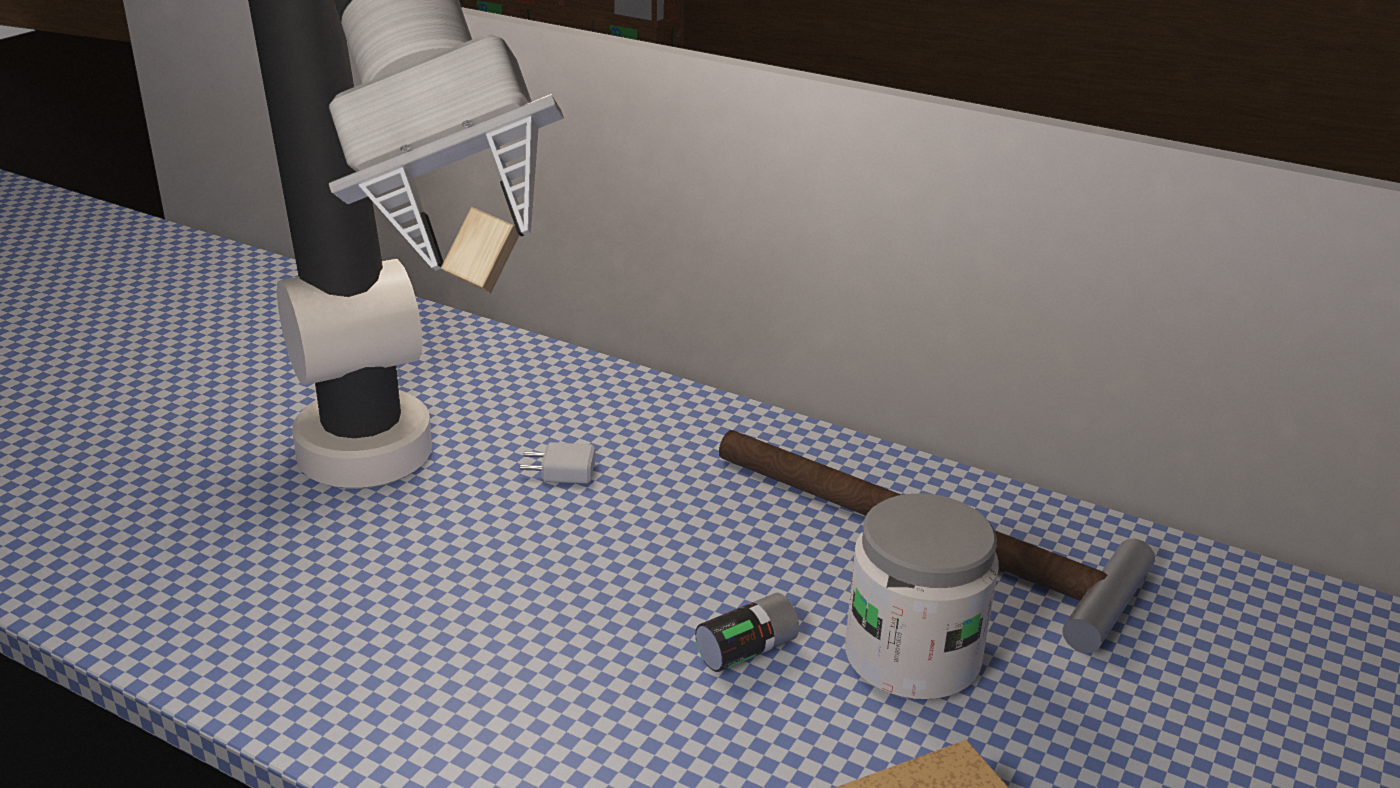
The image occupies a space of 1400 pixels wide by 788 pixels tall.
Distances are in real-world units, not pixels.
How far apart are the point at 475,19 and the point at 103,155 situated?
3092mm

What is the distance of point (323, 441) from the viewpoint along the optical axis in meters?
1.025

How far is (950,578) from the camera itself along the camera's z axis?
0.796m

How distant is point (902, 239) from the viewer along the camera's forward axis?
1.285m

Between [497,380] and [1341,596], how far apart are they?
696 mm

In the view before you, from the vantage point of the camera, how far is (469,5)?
332.8 cm

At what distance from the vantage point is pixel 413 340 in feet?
3.289

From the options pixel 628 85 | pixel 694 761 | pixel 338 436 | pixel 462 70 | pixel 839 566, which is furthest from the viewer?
pixel 628 85

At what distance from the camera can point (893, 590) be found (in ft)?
2.645

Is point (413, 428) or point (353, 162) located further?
point (413, 428)

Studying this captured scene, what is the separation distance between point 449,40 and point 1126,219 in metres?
0.702

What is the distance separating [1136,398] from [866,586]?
523mm

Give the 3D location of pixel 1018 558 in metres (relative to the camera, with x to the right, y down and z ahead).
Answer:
(0.226, 0.117, 0.944)

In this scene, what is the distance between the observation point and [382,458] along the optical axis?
40.20 inches

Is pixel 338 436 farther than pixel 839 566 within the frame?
Yes

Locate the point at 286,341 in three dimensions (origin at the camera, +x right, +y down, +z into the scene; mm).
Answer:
(-318, -40, 1024)

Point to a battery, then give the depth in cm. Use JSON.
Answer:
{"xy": [746, 631], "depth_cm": 85.6}

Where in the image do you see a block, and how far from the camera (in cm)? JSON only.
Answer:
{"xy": [481, 250], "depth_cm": 66.9}

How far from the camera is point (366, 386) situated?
101.1cm
